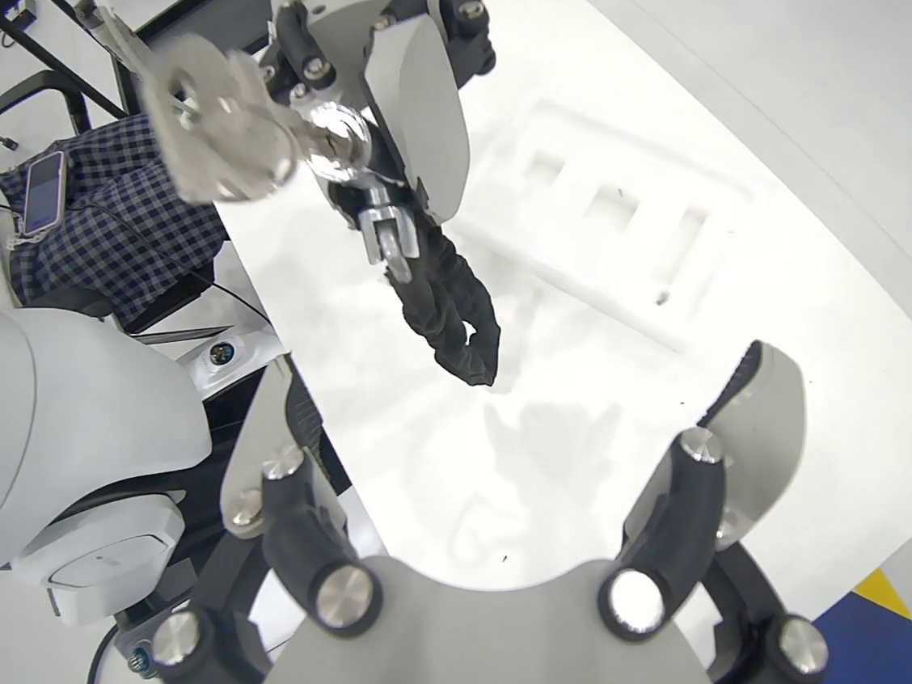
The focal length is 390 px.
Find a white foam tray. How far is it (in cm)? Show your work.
Position in the image: (631, 225)
Opposite edges: (488, 149), (719, 267)
Span in pixels = sqrt((719 - 488)**2 + (267 - 149)**2) = 259 px
Actual span ~ 29.2 cm
Distance from the camera = focal length * actual span / span in pixels = 390 * 29.2 / 259 = 44.0 cm
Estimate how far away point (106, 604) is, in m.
0.498
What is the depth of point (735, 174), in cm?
42.1
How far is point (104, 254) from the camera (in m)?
0.581
